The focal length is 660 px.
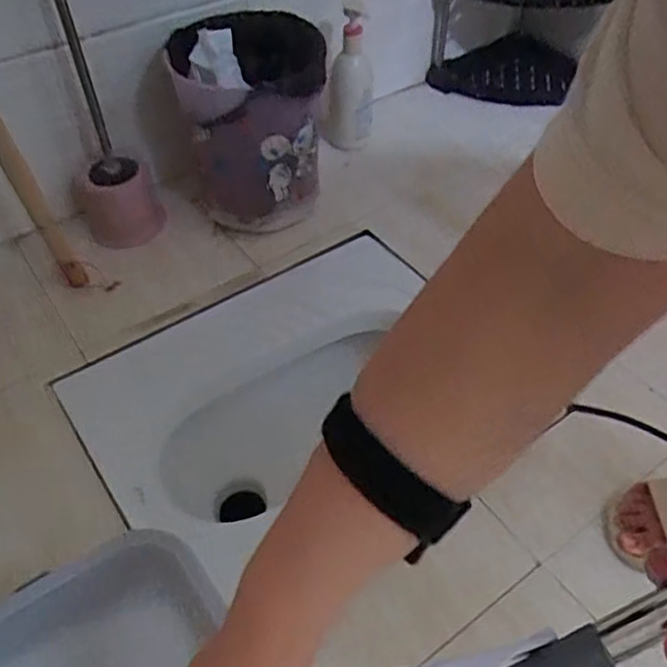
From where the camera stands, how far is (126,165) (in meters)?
1.041

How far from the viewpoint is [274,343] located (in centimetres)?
98.3

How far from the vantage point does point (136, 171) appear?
1.026m

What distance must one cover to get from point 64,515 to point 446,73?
1180mm

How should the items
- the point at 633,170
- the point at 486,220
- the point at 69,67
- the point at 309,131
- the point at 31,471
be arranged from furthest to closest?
1. the point at 309,131
2. the point at 69,67
3. the point at 31,471
4. the point at 486,220
5. the point at 633,170

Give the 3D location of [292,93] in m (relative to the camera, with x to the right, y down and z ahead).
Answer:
(-0.060, -0.352, 0.963)

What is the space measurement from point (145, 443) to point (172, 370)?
0.372 ft

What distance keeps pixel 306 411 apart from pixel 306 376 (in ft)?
0.191

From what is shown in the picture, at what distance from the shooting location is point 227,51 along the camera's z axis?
0.975 meters

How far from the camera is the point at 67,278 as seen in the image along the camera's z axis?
3.367ft

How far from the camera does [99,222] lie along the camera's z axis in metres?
1.074

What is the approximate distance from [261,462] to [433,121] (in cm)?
84.3

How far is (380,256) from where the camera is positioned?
1107 millimetres

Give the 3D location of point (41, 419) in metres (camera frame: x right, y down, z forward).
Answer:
(-0.393, 0.117, 0.891)

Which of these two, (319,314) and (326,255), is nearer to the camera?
(319,314)

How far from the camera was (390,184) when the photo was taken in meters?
1.231

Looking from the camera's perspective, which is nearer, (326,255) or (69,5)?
(69,5)

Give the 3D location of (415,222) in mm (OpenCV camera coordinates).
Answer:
(144, -194, 1156)

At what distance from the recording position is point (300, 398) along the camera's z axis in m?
1.031

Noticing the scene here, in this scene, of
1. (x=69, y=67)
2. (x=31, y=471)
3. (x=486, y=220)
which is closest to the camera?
(x=486, y=220)

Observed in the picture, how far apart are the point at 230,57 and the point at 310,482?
86.0 cm

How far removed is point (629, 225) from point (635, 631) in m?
0.216

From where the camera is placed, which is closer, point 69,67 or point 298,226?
point 69,67
